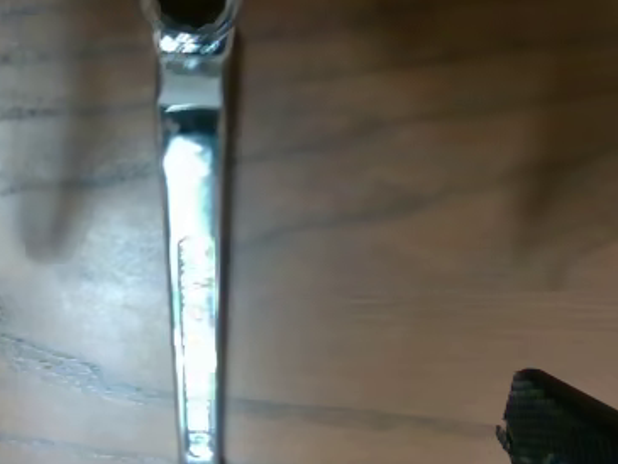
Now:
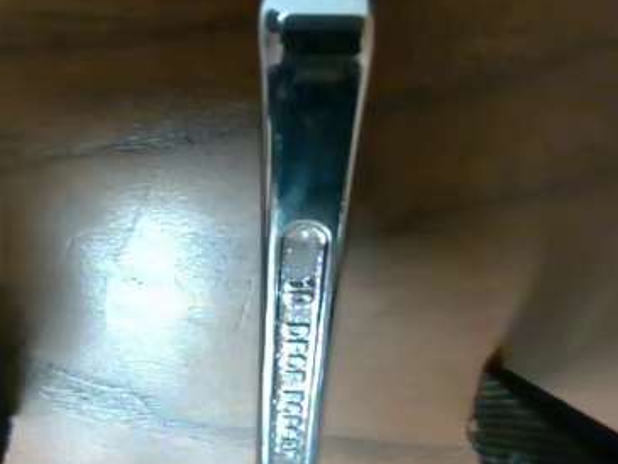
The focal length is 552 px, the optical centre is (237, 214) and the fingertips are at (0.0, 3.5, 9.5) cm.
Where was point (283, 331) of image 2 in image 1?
[186, 315]
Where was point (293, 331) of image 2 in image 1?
[194, 315]
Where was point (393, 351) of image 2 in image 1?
[275, 331]
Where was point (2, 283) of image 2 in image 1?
out of view
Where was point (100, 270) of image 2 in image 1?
[60, 268]
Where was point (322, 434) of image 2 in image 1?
[230, 397]
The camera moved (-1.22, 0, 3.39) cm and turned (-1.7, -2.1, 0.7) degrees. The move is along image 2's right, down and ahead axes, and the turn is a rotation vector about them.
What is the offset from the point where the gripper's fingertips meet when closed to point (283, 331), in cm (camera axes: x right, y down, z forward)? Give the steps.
Same point in image 1: (186, 315)
Lens distortion: small
With the camera's turn undone = (186, 315) rotated by (1.7, 2.1, -0.7) degrees = (208, 298)
Parallax in x = 208 - 283 = -75 px
Pixels from centre = 208 - 237 = -29 px
Depth = (focal length · move right - pixels from centre · move ahead) / parallax = (552 · (-1.22) - (-29) · 3.39) / (-75) = (-673.44 - (-98.31)) / (-75) = -575.13 / (-75) = 7.7 cm
Right of the camera = (x - centre x) · depth / focal length = (283 - 237) · 7.7 / 552 = 0.6 cm
Down from the camera = (y - centre y) · depth / focal length = (331 - 214) · 7.7 / 552 = 1.6 cm
From the fingertips = (right, down, depth) - fingertips = (0.6, 1.6, 7.7) - (0.0, 3.5, 9.5) = (0.6, -1.9, -1.8) cm
Between the fingers? no
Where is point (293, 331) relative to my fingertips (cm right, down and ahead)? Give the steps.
Same point in image 1: (194, 315)
Lens distortion: small
With the camera's turn undone = (194, 315) rotated by (1.7, 2.1, -0.7) degrees = (216, 298)
Parallax in x = 216 - 293 = -77 px
Pixels from centre = 216 - 237 = -21 px
Depth = (focal length · move right - pixels from centre · move ahead) / parallax = (552 · (-1.22) - (-21) · 3.39) / (-77) = (-673.44 - (-71.19)) / (-77) = -602.25 / (-77) = 7.8 cm
Right of the camera = (x - centre x) · depth / focal length = (293 - 237) · 7.8 / 552 = 0.8 cm
Down from the camera = (y - centre y) · depth / focal length = (331 - 214) · 7.8 / 552 = 1.7 cm
From the fingertips = (right, down, depth) - fingertips = (0.8, 1.7, 7.8) - (0.0, 3.5, 9.5) = (0.8, -1.8, -1.7) cm
Between the fingers? no
